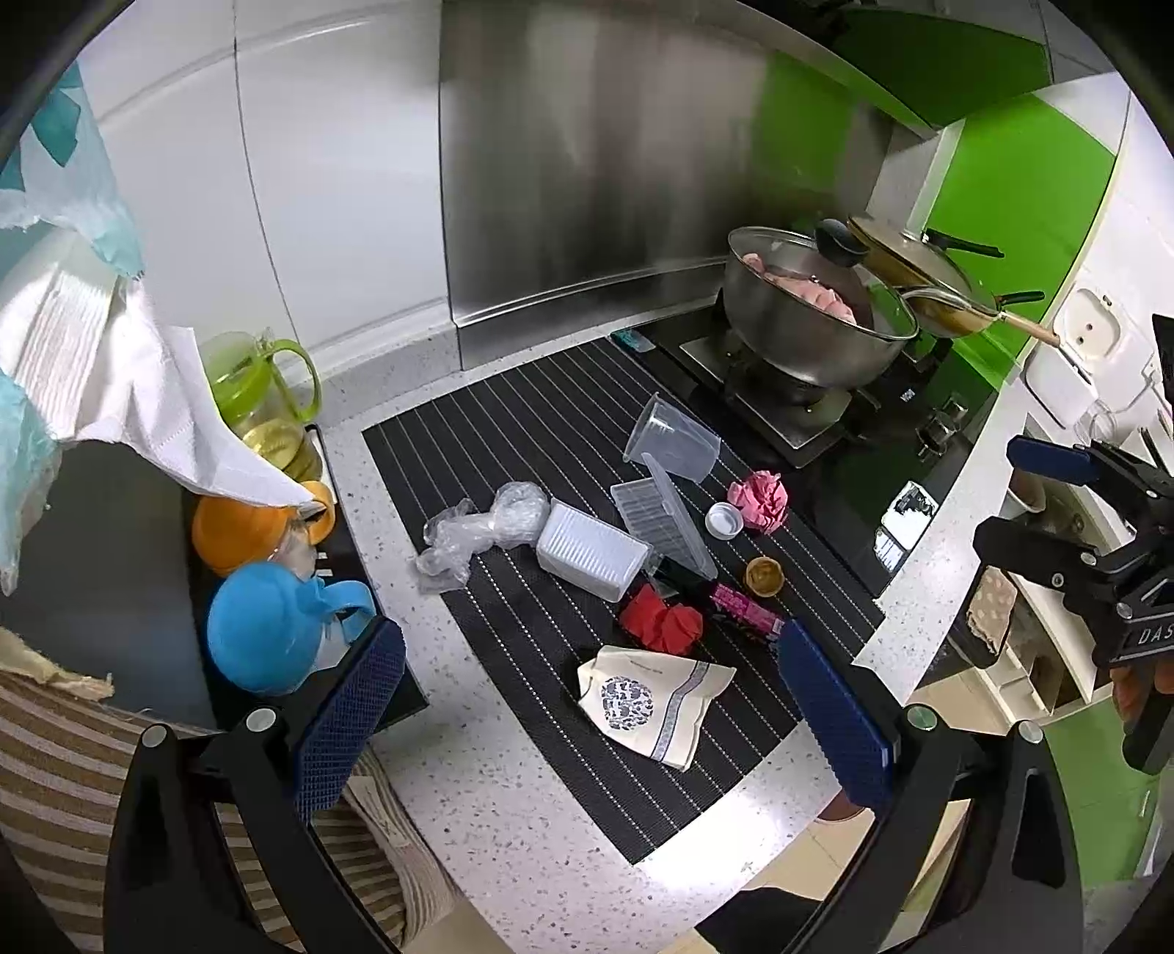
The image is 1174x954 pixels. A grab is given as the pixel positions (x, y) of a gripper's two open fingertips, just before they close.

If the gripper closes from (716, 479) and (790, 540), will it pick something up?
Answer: Yes

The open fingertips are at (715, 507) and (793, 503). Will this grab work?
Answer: Yes

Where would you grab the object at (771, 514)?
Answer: [[737, 474], [754, 545]]

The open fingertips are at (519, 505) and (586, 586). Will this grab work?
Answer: No

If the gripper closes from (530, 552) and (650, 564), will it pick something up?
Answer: Yes

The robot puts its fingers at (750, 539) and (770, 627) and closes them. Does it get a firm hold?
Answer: No

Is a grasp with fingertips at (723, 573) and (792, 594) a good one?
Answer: Yes

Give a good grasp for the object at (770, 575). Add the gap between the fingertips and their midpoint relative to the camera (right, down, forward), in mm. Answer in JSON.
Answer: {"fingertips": [[736, 560], [781, 605]], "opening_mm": 55, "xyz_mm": [139, 71, 351]}

